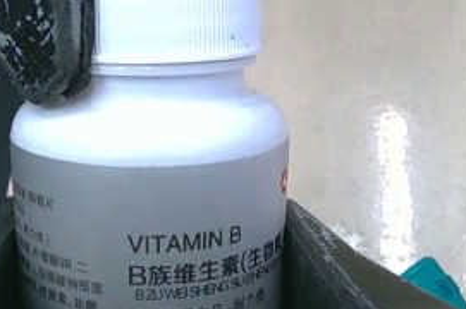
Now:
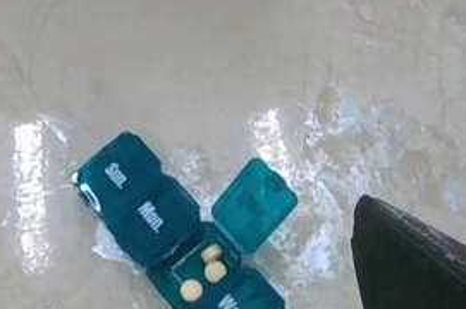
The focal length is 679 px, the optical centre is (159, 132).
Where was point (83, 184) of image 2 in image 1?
hidden
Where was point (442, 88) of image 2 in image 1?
out of view
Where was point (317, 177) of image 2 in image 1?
out of view
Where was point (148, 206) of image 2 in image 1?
hidden
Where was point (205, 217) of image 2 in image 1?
hidden
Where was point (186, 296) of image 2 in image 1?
out of view
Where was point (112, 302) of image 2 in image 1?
out of view
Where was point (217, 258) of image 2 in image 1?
out of view
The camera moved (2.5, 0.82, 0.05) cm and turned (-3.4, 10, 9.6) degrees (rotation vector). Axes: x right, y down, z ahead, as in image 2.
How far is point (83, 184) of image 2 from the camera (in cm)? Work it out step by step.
Same point in image 1: hidden, so can't triangulate
Estimated depth ≈ 32.4 cm
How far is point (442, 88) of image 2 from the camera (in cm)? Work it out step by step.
Same point in image 1: out of view, so can't triangulate
Estimated depth ≈ 34.8 cm
